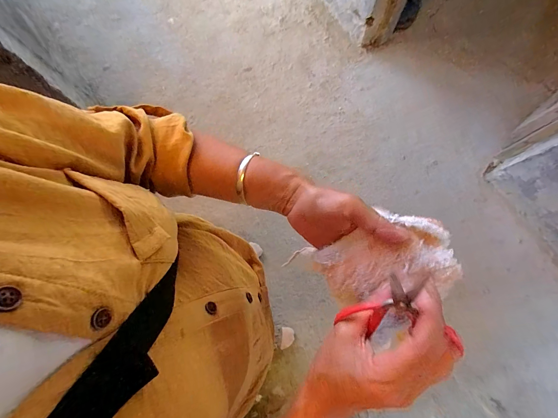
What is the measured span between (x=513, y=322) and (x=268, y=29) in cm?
182.3

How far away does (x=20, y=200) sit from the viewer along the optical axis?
17.6 cm

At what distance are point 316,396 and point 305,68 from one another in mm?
1494

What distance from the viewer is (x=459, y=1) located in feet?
5.27

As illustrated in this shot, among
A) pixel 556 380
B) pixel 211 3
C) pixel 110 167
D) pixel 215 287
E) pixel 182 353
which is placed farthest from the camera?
pixel 211 3

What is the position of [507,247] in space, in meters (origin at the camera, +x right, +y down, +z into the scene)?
(1.009, 0.171, 1.263)

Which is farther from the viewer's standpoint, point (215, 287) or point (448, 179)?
point (448, 179)

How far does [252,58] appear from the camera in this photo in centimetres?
141.8

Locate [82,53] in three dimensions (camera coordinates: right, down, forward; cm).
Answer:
(-91.6, -72.8, 133.4)

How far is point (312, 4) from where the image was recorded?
1484 millimetres

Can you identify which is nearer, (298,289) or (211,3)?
(298,289)

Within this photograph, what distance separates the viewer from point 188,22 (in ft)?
4.92

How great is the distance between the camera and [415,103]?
1.45m

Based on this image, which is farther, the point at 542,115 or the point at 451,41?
the point at 451,41

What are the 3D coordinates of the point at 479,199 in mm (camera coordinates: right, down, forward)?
(895, -42, 1277)

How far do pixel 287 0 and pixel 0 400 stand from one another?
1.82 meters

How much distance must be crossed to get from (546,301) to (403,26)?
1507mm

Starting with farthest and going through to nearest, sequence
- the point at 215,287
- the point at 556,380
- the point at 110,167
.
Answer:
the point at 556,380
the point at 215,287
the point at 110,167

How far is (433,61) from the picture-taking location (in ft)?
5.25

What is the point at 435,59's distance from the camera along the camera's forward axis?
1.61 m

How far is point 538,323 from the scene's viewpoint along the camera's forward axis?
1246mm

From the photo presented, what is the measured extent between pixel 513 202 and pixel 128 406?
1.50 m

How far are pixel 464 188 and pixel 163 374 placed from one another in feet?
4.75
